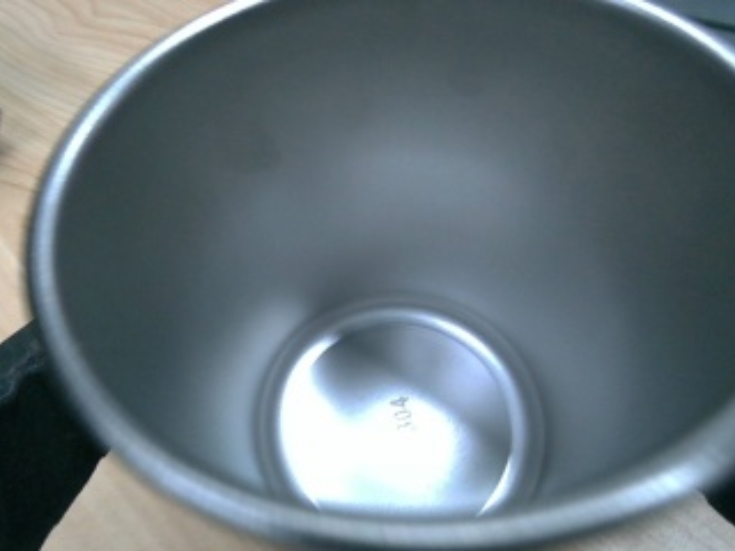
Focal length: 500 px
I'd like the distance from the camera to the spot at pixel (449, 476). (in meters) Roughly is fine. 0.11 m
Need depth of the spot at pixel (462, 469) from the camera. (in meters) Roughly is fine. 0.11 m
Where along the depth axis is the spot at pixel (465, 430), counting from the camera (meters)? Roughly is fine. 0.12 m
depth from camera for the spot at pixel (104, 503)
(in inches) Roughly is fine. 5 in
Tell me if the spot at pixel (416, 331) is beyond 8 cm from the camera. yes
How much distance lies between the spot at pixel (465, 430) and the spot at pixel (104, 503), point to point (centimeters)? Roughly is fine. 10 cm
